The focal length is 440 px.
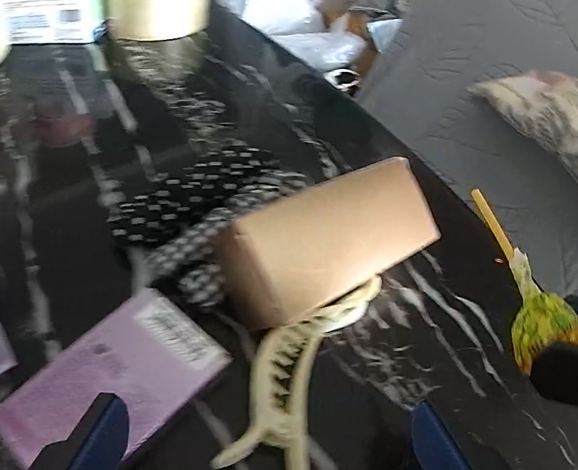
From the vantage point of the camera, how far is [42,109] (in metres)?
0.283

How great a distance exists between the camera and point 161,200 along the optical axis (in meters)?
0.206

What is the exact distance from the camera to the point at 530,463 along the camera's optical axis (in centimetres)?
16.8

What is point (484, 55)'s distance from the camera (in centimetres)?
40.0

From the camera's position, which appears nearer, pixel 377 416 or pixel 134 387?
pixel 134 387

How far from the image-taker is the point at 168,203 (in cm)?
21.0

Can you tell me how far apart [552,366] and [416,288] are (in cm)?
12.3

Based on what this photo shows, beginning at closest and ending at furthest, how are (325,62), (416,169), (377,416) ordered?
(377,416)
(416,169)
(325,62)

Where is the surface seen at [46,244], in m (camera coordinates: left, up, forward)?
(0.128, -0.003, 0.206)

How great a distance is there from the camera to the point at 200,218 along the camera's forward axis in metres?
0.215

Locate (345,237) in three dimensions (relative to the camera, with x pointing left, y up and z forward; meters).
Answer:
(-0.023, -0.001, 0.181)

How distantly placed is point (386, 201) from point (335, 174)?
0.271 feet

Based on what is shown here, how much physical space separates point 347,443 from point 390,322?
0.067 metres

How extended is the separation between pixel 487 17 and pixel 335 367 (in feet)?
1.320

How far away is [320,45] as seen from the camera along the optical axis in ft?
5.557

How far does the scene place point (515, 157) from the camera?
1.278 feet

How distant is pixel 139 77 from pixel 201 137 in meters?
0.100

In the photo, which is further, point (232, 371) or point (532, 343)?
point (232, 371)

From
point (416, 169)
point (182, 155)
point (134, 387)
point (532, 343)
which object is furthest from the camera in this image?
point (416, 169)

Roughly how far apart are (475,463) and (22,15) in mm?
473

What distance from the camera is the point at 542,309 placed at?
0.117m

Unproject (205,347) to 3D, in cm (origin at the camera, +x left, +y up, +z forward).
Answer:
(3.3, -4.5, 16.7)

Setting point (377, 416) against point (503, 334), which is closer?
point (377, 416)
